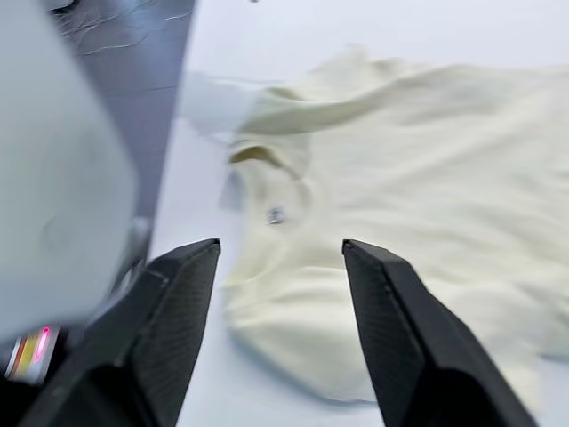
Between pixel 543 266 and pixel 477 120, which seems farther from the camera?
pixel 477 120

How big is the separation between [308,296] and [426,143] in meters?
0.186

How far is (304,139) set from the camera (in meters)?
0.273

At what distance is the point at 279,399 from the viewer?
6.83 inches

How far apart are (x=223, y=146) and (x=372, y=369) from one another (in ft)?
0.828

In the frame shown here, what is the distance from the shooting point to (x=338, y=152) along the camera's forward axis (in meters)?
0.262

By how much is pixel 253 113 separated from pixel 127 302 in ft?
0.875

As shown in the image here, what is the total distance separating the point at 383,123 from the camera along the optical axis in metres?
0.276

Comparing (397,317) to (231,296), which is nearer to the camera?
(397,317)

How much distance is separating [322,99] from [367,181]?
0.367 ft

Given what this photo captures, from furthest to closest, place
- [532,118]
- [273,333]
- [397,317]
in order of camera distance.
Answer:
[532,118], [273,333], [397,317]

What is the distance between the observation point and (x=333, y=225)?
0.740ft

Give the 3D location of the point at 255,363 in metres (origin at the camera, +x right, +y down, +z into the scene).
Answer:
(-0.020, 0.092, 0.184)

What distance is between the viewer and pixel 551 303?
0.617ft

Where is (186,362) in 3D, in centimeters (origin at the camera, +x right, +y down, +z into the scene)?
(-2.7, 3.6, 7.4)

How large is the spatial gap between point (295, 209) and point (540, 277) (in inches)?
7.43

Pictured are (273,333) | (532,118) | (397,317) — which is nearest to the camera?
(397,317)

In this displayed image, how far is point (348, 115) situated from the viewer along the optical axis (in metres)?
0.282

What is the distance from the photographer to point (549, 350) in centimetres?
17.7

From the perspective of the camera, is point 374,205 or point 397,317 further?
point 374,205

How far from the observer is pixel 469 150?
24.7 cm

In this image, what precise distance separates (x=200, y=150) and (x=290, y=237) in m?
0.137

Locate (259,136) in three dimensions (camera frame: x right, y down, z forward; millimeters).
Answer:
(-26, -95, 278)
